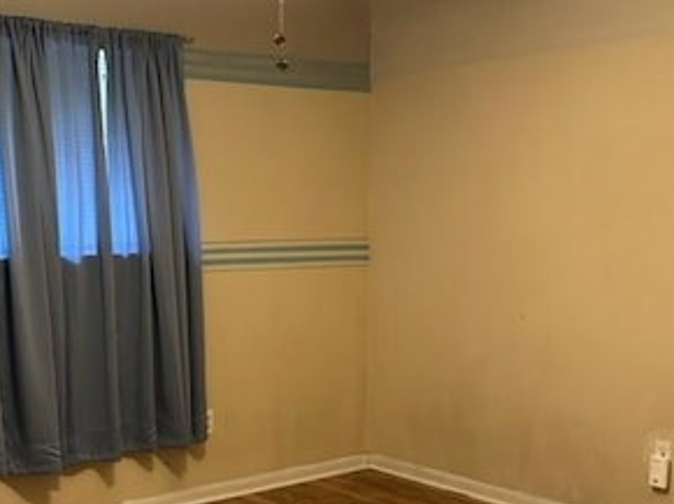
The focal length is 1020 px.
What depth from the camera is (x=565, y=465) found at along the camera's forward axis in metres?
4.34

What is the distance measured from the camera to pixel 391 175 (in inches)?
201

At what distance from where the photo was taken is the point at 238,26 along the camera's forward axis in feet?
15.4

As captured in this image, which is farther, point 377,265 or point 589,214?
point 377,265

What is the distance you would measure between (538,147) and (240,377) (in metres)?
1.67

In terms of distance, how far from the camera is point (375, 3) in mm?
5175

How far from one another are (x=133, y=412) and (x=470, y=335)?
5.17ft

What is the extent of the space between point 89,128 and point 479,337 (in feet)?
6.44

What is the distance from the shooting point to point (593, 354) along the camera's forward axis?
424cm

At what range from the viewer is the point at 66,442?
4069 mm

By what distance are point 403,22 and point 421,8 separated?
0.43 ft

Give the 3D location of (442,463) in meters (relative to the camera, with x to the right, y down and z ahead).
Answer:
(0.50, 1.01, 4.87)

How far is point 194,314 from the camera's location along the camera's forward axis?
175 inches

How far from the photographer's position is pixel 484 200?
467 cm

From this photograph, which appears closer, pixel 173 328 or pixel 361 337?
pixel 173 328

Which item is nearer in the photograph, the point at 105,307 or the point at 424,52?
the point at 105,307

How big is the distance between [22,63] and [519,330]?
2361 millimetres

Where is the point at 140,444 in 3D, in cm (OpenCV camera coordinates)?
(-85, 83, 429)

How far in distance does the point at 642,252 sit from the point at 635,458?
2.67 ft

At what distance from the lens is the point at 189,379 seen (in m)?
4.43

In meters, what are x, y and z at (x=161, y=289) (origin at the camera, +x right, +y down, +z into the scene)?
(-0.75, 0.16, 4.30)
